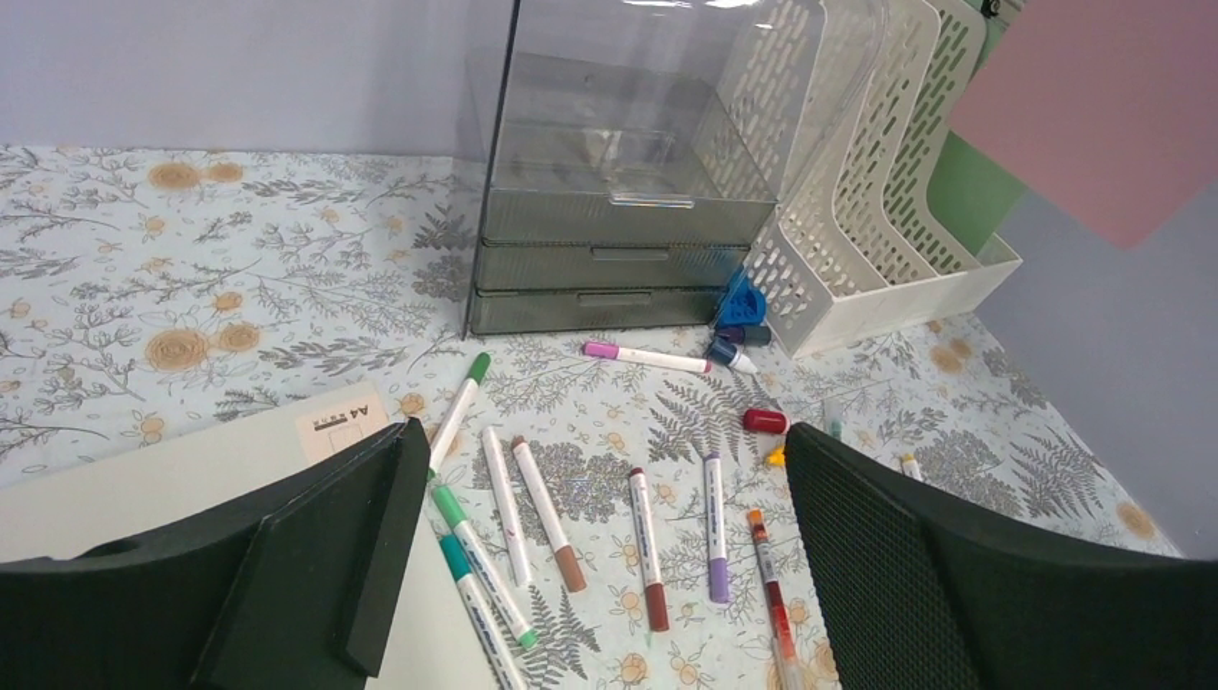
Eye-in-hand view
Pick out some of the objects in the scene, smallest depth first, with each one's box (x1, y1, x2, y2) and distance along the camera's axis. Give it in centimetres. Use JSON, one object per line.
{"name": "marker pen", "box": [440, 535, 527, 690], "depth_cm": 38.3}
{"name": "marker pen", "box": [432, 484, 539, 650], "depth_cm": 41.5}
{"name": "marker pen", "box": [513, 437, 586, 592], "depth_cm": 43.2}
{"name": "marker pen", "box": [629, 467, 669, 631], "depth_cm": 43.4}
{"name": "marker pen", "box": [481, 427, 531, 586], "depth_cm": 43.6}
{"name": "marker pen", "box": [747, 509, 803, 690], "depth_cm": 43.7}
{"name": "marker pen", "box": [704, 453, 730, 604], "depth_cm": 47.4}
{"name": "marker pen", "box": [429, 352, 491, 473], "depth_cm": 49.3}
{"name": "pink paper sheet", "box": [949, 0, 1218, 247], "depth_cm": 52.9}
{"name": "red marker cap", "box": [743, 408, 790, 434], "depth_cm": 55.5}
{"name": "marker pen", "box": [583, 341, 711, 374], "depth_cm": 56.2}
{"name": "marker pen", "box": [707, 338, 758, 374], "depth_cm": 59.5}
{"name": "blue plastic object", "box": [717, 270, 766, 328], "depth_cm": 63.3}
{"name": "white plastic basket", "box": [745, 0, 1020, 356], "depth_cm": 64.8}
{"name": "green paper sheet", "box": [928, 19, 1026, 254], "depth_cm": 71.3}

